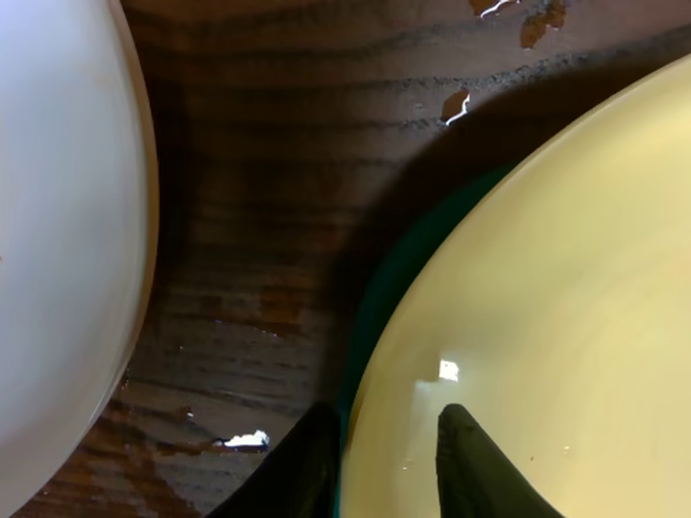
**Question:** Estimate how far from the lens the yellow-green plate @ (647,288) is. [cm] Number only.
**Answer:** 9.7

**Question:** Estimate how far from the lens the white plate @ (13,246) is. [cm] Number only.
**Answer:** 11.3

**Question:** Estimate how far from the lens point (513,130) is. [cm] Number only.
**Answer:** 11.0

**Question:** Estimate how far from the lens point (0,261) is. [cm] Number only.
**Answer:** 11.4

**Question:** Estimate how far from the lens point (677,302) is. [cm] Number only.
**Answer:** 9.8

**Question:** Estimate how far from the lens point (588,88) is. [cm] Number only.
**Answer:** 10.7

